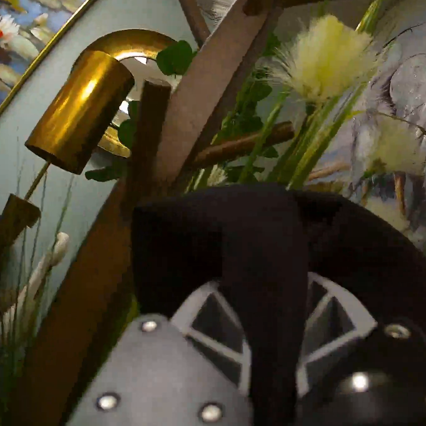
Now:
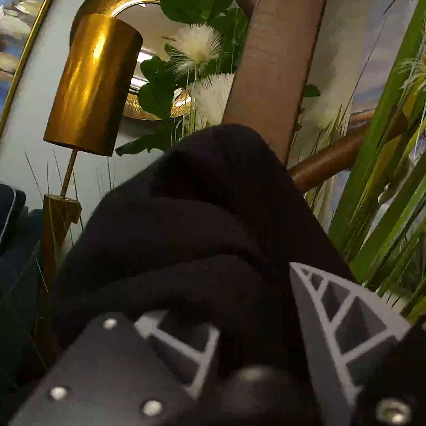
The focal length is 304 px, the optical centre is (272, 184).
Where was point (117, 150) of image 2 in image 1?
[86, 173]
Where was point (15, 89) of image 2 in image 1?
[9, 101]
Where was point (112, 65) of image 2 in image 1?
[102, 97]
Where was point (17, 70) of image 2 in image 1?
[15, 85]
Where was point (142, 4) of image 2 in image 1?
[143, 58]
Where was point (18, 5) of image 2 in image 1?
[33, 29]
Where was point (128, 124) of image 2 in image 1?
[97, 154]
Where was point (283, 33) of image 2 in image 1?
[218, 61]
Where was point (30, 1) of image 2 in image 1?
[44, 29]
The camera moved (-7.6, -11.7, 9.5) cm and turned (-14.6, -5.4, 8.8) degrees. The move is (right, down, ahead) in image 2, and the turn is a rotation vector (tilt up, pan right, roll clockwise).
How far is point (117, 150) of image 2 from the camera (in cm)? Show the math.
Match in image 1: (86, 173)
Lens distortion: too large to triangulate
Estimated depth ~ 115.2 cm
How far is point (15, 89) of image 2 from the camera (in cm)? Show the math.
Match in image 1: (9, 101)
Lens distortion: too large to triangulate
Estimated depth ~ 121.7 cm
